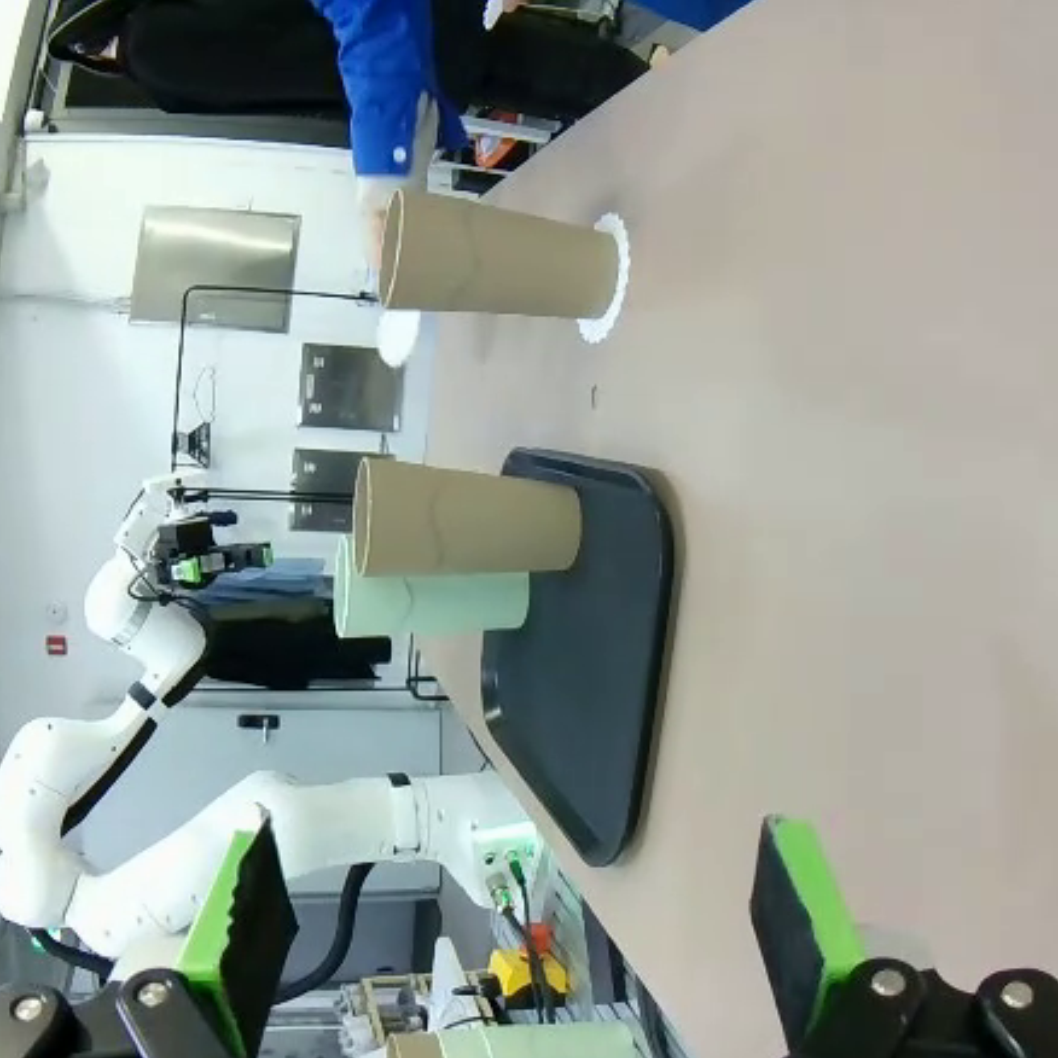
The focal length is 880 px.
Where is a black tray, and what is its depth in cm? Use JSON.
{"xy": [571, 684], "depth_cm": 63.5}
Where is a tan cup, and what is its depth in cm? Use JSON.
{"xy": [452, 252], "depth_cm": 53.4}
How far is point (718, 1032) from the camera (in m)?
0.418
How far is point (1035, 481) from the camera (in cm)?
25.2
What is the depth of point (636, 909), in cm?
52.5
